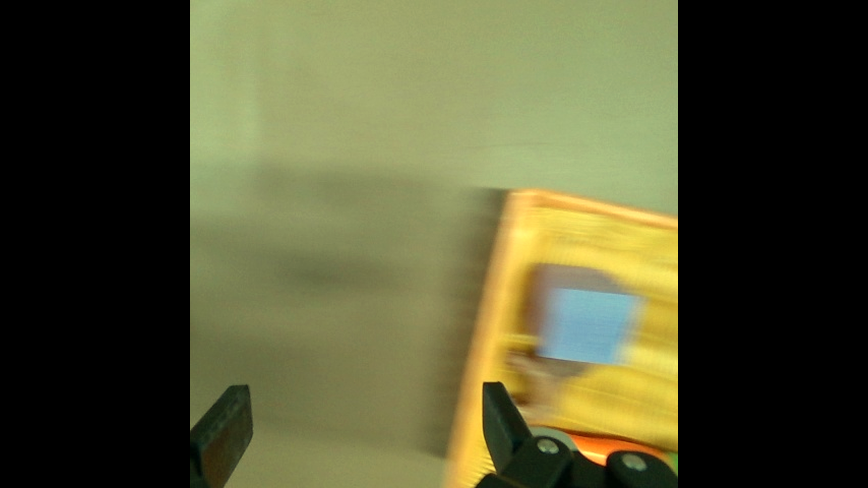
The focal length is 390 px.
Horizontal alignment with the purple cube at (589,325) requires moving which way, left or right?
right
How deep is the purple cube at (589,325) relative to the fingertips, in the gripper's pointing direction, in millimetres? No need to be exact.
130
